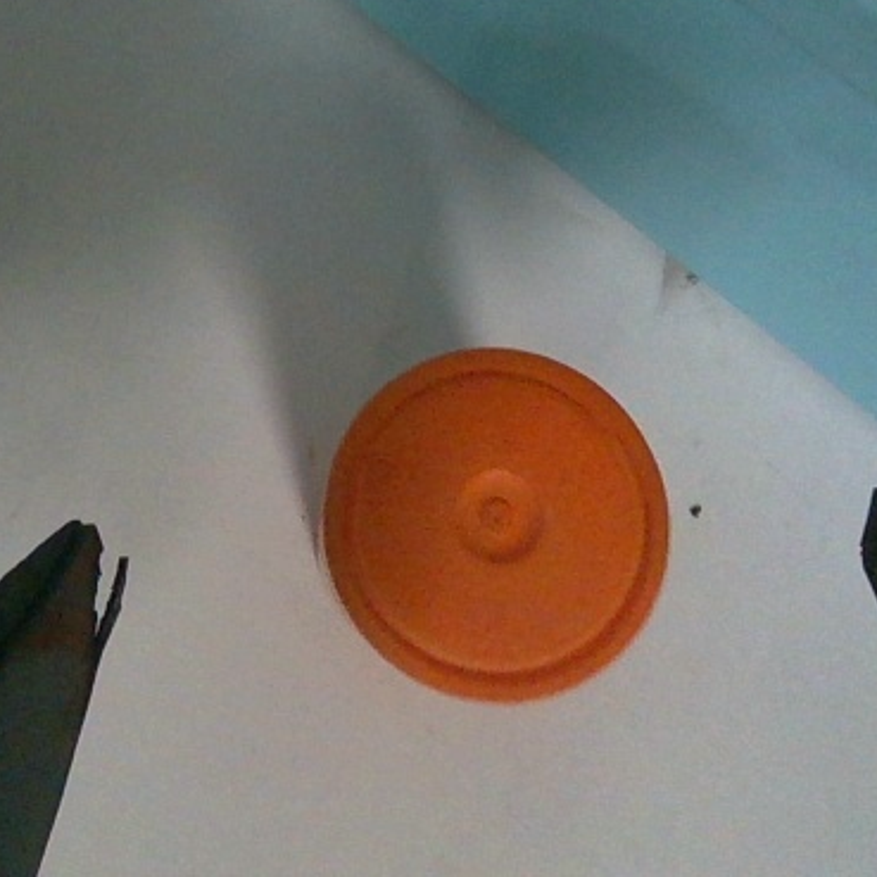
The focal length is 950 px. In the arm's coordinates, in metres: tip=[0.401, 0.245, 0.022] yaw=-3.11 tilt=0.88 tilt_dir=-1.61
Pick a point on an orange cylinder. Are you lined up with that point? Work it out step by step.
Orange cylinder: at (497, 519)
Where the gripper would land if it went straight down: (416, 550)
Error right in the picture ≈ 0.011 m
Error up in the picture ≈ 0.004 m
Picture right, in the arm's axes = (cos(yaw), sin(yaw)) = (cos(-3.11), sin(-3.11)) = (-1.000, -0.032)
Picture up, in the arm's axes = (-sin(yaw), cos(yaw)) = (0.032, -1.000)
Move = error right * picture right + error up * picture up = 0.011 * (-1.000, -0.032) + 0.004 * (0.032, -1.000) = (-0.011, -0.004) m
New position = tip + move = (0.401, 0.245) + (-0.011, -0.004) = (0.390, 0.241) m
Length of the move = sqrt((-0.011)^2 + (-0.004)^2) = 0.012 m
Lined up (within 0.02 m)? 0.012 < 0.02, so yes
